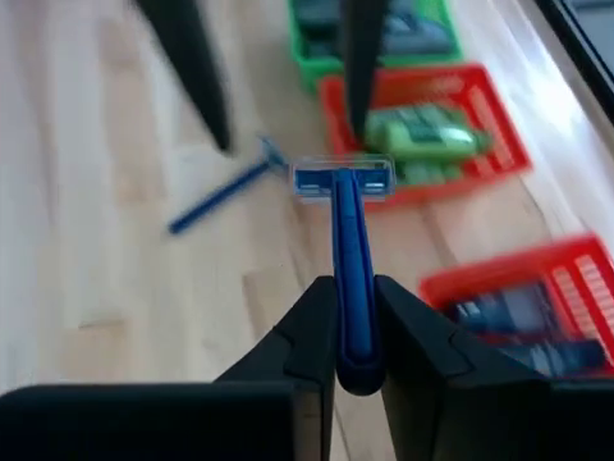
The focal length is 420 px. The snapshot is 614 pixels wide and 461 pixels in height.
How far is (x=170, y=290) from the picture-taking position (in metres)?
0.324

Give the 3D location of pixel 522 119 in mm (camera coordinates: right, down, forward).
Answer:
(220, -113, 414)

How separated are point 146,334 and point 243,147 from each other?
176 mm

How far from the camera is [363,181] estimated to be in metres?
0.164

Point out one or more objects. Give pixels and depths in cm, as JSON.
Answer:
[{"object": "blue razor", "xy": [348, 258], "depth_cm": 10.7}, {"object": "green basket", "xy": [422, 40], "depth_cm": 36.0}]

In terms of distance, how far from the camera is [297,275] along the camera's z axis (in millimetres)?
336

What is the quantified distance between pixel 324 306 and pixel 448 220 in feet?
1.005

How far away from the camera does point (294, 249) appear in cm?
34.5

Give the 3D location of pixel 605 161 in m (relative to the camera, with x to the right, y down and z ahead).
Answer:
(0.299, -0.068, 0.402)

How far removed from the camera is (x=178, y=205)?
1.153 feet

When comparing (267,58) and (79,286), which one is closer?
(79,286)

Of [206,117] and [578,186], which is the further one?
[578,186]

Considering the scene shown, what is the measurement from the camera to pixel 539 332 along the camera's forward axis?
0.320 metres

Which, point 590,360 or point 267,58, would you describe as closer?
point 590,360

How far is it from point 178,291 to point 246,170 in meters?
0.116

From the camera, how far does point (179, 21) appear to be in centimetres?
10.6

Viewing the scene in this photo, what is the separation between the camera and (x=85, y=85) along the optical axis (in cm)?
39.1

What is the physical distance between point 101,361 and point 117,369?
0.013 meters
